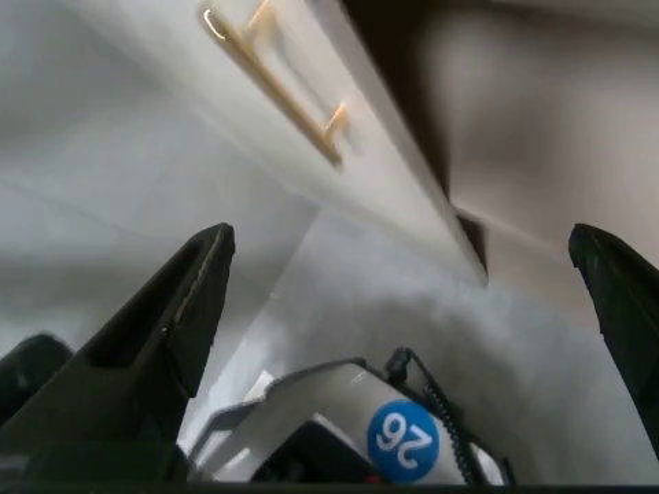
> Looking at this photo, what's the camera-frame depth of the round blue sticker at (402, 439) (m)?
0.57 m.
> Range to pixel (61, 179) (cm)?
62 cm.
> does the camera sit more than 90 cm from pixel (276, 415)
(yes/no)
No.
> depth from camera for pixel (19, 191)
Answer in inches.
23 in.
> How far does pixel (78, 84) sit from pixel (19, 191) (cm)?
15 cm.
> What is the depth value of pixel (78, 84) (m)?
0.58 m.
